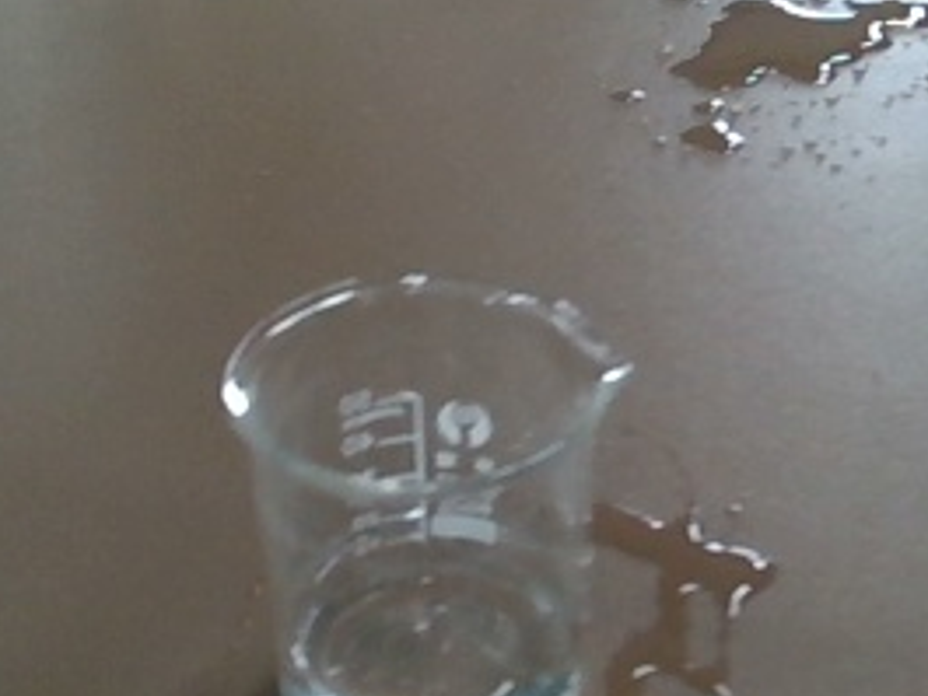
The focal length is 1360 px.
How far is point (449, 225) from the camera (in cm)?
32.8
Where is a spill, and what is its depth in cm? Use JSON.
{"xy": [709, 571], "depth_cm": 22.6}
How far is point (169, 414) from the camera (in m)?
0.263
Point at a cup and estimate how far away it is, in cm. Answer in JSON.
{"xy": [414, 414], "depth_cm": 22.8}
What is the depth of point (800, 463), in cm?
25.0
